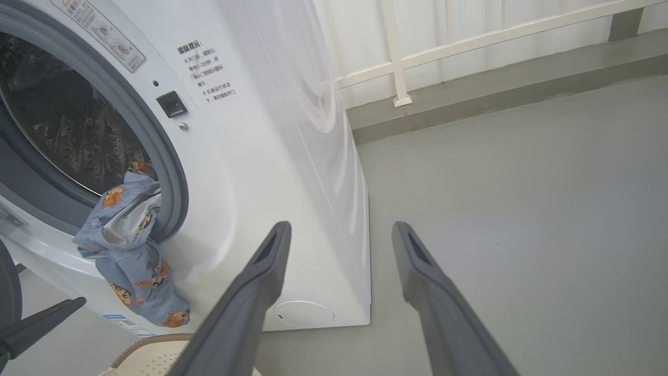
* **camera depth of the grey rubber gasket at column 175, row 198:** 13.0 inches
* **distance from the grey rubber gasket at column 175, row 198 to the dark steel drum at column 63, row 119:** 16.3 inches
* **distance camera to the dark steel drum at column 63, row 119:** 19.5 inches
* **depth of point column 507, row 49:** 38.3 inches
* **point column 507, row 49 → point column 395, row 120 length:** 20.8 inches
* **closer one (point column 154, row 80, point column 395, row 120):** point column 154, row 80
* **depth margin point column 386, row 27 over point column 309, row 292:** 18.7 inches
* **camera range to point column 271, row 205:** 11.7 inches
